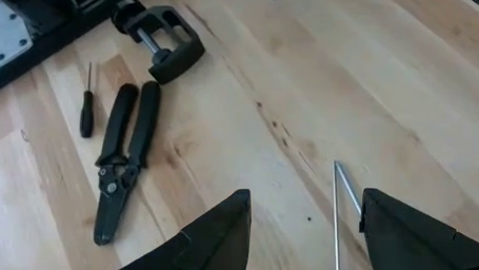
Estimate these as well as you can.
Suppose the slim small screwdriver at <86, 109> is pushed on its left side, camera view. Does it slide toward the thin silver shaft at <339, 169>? Yes
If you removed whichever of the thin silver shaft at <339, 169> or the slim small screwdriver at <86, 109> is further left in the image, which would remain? The thin silver shaft
